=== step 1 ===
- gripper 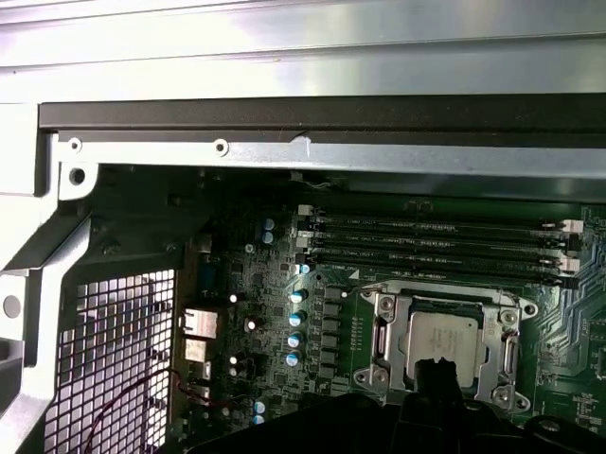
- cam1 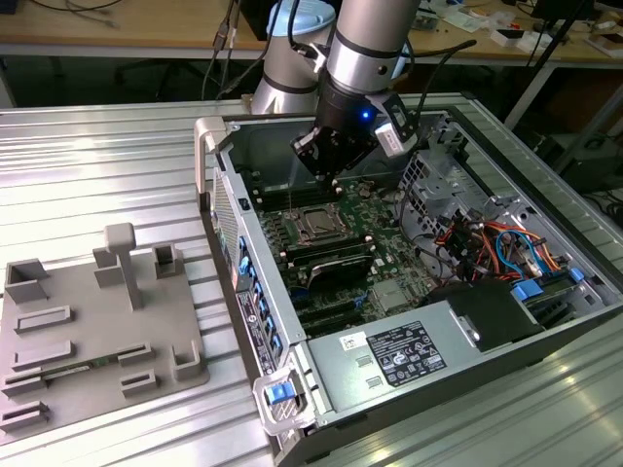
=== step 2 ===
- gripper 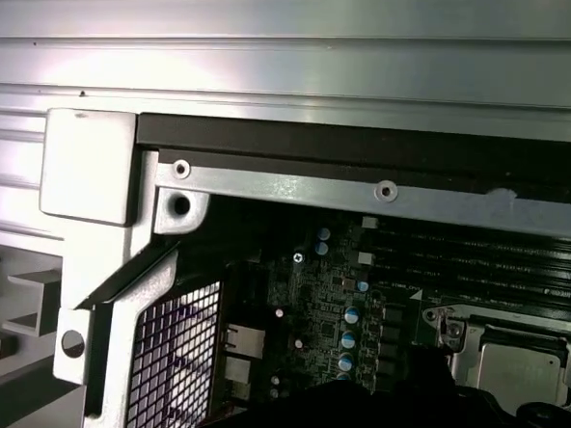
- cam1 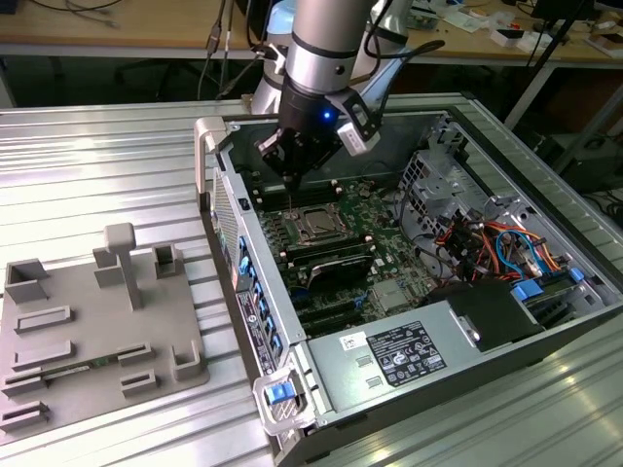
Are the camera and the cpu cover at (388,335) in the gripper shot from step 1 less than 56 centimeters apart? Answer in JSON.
{"result": true}
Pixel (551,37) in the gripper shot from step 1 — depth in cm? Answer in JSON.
{"result_cm": 8}
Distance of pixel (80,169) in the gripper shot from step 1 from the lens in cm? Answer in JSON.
{"result_cm": 12}
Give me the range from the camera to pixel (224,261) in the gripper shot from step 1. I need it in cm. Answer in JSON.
{"result_cm": 26}
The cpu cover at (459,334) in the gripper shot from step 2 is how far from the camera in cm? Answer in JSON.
{"result_cm": 21}
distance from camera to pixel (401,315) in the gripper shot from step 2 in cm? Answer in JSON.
{"result_cm": 22}
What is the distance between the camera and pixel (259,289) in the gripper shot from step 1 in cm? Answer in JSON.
{"result_cm": 26}
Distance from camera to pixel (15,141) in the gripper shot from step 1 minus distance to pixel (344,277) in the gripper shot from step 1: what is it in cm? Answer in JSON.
{"result_cm": -12}
